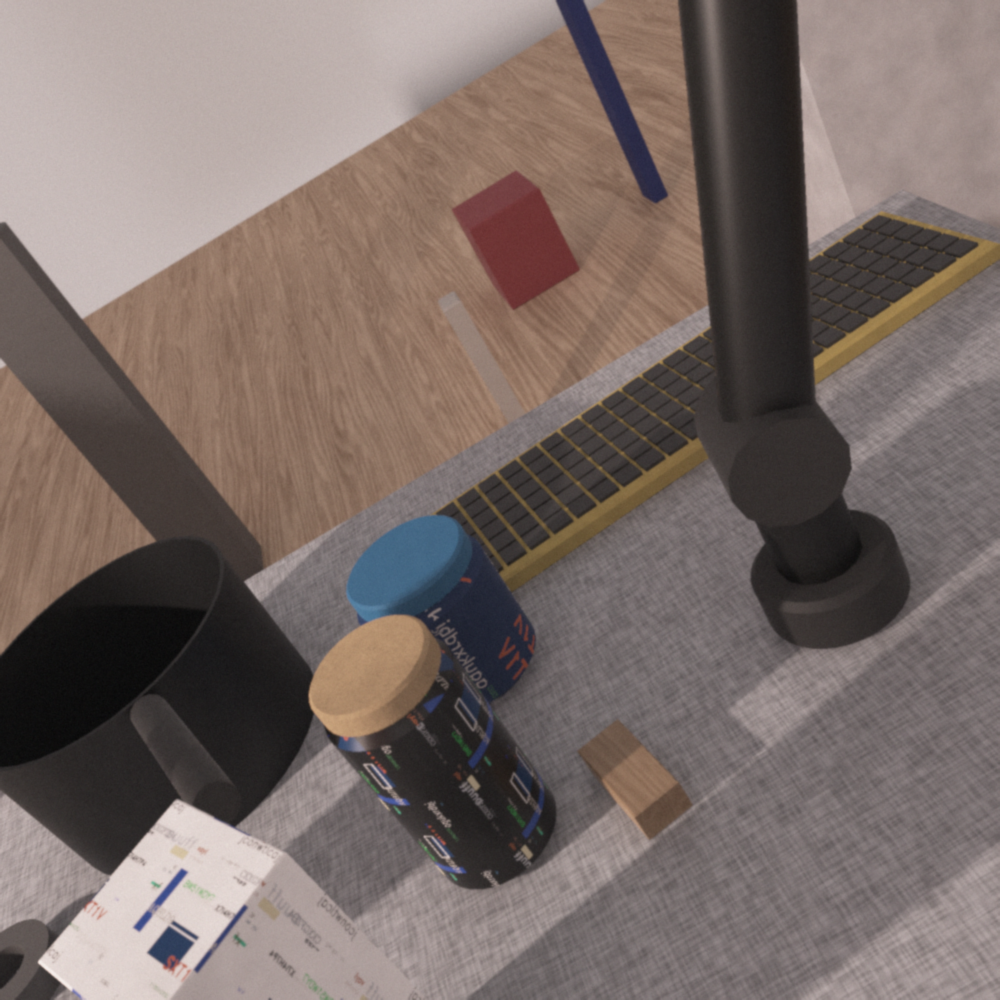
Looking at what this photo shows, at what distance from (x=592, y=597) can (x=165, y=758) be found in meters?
0.28

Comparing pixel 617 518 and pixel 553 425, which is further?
pixel 553 425

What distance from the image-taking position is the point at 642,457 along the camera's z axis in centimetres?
77.8

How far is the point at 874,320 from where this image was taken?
777 mm

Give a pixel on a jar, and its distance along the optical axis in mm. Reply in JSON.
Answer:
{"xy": [433, 751], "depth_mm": 518}

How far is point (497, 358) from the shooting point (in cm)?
269.4

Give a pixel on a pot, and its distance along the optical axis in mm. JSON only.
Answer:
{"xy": [112, 663], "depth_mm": 840}

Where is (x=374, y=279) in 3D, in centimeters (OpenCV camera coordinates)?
(-39.4, -69.2, 355.1)

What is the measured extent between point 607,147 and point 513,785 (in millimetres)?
3171

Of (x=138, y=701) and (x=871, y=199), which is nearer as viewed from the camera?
(x=138, y=701)

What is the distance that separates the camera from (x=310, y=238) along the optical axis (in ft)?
13.95

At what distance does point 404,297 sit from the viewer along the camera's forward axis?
3.30 meters

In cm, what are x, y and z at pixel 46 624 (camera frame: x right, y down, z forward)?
(-32.4, 8.9, 80.7)

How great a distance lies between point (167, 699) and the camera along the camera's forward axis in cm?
66.2

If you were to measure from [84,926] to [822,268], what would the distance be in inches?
26.96

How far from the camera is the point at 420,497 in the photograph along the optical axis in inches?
36.09

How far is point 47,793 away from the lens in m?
0.67

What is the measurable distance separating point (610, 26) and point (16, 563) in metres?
3.08
